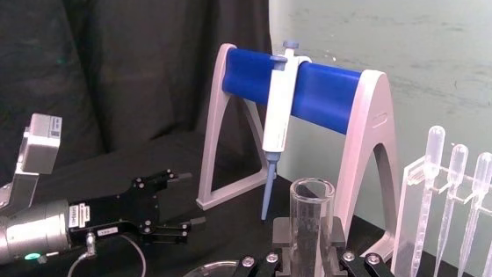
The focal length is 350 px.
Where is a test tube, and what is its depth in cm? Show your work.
Location: (314, 237)
Endpoints: (291, 239), (329, 239)
Size in pixels = 329 − 291 = 38 px
True size ≈ 1.6 cm
Depth = focal length × true size ÷ size in pixels = 350 × 1.6 ÷ 38 = 14.7 cm
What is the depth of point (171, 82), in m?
0.867
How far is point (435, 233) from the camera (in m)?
0.805
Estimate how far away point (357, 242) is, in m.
0.522
